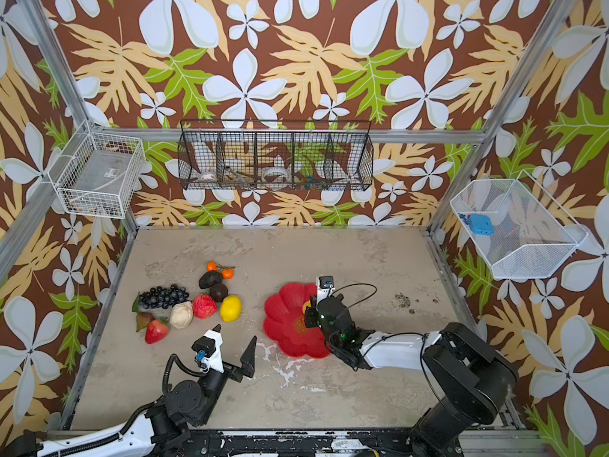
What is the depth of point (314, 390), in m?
0.851
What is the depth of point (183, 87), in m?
0.850
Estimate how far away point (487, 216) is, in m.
0.896
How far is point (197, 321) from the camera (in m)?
0.976
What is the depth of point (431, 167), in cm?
105.6
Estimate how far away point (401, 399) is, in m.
0.839
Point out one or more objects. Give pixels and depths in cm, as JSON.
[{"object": "blue object in basket", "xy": [479, 224], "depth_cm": 87.4}, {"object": "orange tangerine pair", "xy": [228, 272], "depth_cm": 106.1}, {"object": "red green fig", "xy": [143, 319], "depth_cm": 93.4}, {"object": "black wire basket", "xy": [338, 153], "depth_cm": 98.1}, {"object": "white mesh basket", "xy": [531, 237], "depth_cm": 79.3}, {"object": "dark avocado", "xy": [207, 279], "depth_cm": 101.0}]
